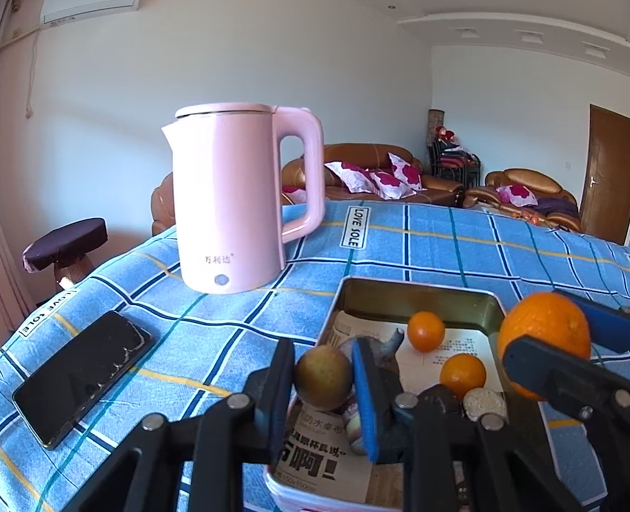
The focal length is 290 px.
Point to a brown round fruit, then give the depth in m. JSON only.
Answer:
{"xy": [323, 376], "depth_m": 0.103}

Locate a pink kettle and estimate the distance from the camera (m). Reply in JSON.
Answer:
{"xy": [238, 199], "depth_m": 0.299}

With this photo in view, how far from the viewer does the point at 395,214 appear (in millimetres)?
446

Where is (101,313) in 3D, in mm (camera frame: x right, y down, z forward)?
(-232, 57, 241)

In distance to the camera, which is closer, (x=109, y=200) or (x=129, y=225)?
(x=109, y=200)

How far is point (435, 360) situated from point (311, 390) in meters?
0.16

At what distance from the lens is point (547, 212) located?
2481 millimetres

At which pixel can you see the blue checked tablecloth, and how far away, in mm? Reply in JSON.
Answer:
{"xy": [494, 246], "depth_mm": 381}

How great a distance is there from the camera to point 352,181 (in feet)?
7.43

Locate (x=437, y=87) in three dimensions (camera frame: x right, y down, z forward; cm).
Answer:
(195.8, -279.9, 375.6)

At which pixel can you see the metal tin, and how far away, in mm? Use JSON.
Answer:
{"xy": [424, 290], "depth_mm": 247}

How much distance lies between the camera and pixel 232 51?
1.86 meters

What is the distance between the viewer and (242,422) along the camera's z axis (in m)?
0.07

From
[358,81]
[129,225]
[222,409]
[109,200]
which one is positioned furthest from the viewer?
[358,81]

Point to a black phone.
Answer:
(82,378)

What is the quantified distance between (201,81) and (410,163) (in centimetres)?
255.7

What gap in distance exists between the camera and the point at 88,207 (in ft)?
5.02

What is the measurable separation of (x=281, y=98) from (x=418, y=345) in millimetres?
2642

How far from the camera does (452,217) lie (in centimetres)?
43.4

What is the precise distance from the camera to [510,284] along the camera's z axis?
31.7 centimetres

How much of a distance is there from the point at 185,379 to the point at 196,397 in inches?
0.90
